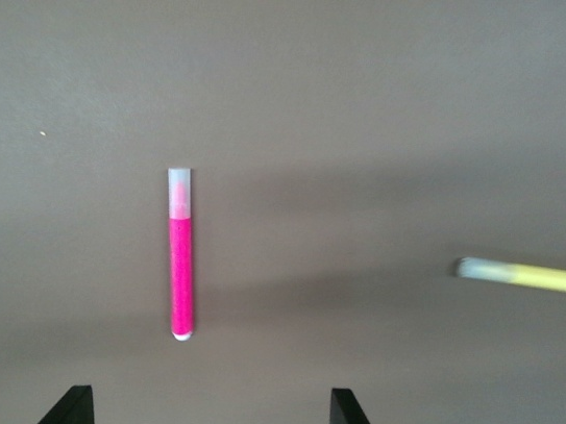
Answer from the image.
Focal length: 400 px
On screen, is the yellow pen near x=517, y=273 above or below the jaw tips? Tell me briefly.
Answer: In the image, the yellow pen near x=517, y=273 is above the jaw tips.
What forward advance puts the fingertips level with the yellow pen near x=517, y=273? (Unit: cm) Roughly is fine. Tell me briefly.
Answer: Still 14 cm.
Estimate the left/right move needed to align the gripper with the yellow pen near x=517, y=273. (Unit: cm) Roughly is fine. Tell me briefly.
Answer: Probably 22 cm right.
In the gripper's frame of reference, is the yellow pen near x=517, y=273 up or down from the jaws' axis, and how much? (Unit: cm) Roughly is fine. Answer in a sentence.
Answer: Moving 3 cm up aligns it.
